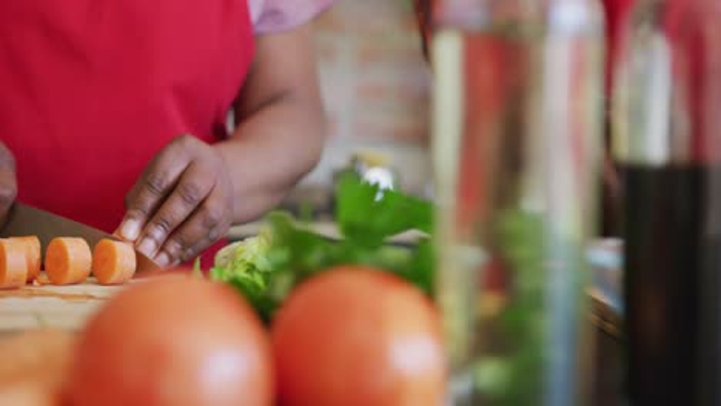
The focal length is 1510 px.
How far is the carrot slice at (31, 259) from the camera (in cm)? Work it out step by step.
Edges: (18, 236), (36, 280)
True size ≈ 4.5 cm
Size in the image = √((36 - 18)² + (280 - 236)²) = 48 px
Distance = focal length × true size / size in the image = 1510 × 4.5 / 48 = 141.6 cm
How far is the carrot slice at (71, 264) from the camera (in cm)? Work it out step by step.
Edges: (68, 237), (68, 284)
True size ≈ 4.5 cm
Size in the image = 284 - 237 = 47 px
Distance = focal length × true size / size in the image = 1510 × 4.5 / 47 = 144.6 cm
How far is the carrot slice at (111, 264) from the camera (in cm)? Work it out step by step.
Edges: (108, 239), (108, 284)
True size ≈ 4.3 cm
Size in the image = 284 - 239 = 45 px
Distance = focal length × true size / size in the image = 1510 × 4.3 / 45 = 144.3 cm
